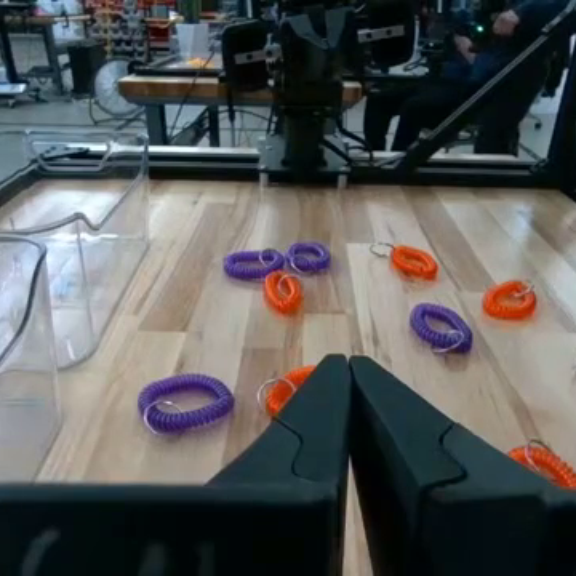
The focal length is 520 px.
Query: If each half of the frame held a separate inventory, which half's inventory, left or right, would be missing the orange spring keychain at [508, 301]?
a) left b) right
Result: a
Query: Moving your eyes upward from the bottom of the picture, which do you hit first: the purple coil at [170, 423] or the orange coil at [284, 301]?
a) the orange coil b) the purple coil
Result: b
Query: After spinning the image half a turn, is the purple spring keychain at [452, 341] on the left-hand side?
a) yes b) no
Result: a
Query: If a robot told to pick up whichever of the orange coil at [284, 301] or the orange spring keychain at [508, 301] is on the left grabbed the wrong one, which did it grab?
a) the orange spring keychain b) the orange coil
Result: a
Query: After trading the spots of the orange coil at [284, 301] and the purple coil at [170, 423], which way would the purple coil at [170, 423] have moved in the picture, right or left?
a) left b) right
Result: b
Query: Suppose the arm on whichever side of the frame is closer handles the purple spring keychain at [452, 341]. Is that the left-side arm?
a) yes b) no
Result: b
